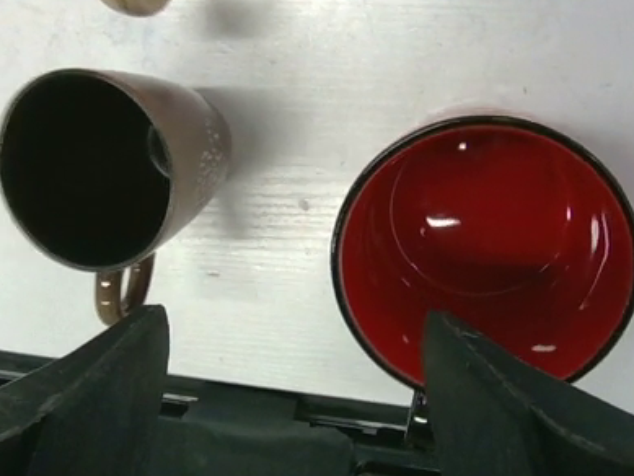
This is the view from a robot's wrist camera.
Work out how far the red mug seen at column 486, row 253 is from the dark brown mug seen at column 106, row 171. Reply in plain English.
=> It's about 160mm.
what depth is the dark brown mug seen at column 106, row 171 at
Reply in plain English.
=> It's about 262mm away.
Which is at a greater distance from the camera, the point at column 418, row 364 or the red mug seen at column 486, row 253? Reply in plain English.
=> That would be the red mug seen at column 486, row 253.
Depth reading at the point at column 398, row 46? Reply in plain English.
=> The point at column 398, row 46 sits about 257mm away.
